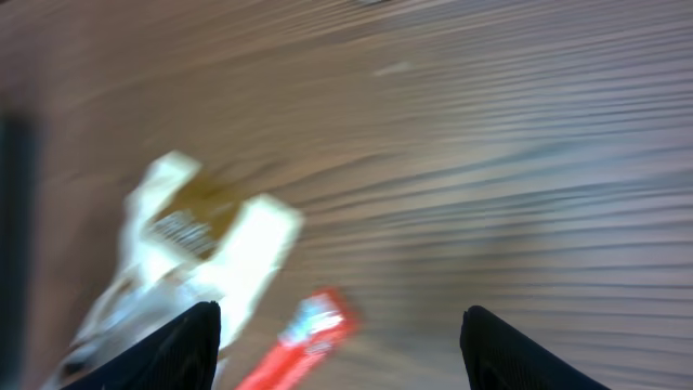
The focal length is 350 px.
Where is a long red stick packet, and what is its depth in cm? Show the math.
Pixel: (318, 329)
Edge pixels: (280, 334), (312, 368)
Size in the image = √((312 - 280)² + (368 - 334)²) = 47 px
Actual size ≈ 3.2 cm
Depth = focal length × actual size / size in the image = 350 × 3.2 / 47 = 23.8 cm
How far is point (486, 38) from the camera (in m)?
0.208
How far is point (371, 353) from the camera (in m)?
0.219
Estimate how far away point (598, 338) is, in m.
0.171
